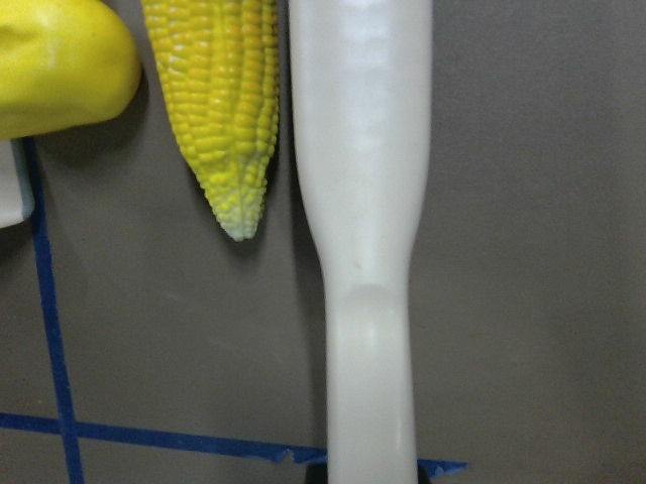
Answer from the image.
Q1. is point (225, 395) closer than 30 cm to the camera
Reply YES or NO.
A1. YES.

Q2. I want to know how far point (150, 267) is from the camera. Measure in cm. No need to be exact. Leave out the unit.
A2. 23

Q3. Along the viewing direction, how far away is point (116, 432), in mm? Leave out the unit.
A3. 255

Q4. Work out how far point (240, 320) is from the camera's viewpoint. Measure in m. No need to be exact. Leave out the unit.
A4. 0.23

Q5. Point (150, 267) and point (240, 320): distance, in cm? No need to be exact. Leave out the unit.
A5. 5

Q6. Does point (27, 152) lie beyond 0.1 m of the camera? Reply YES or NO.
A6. YES.

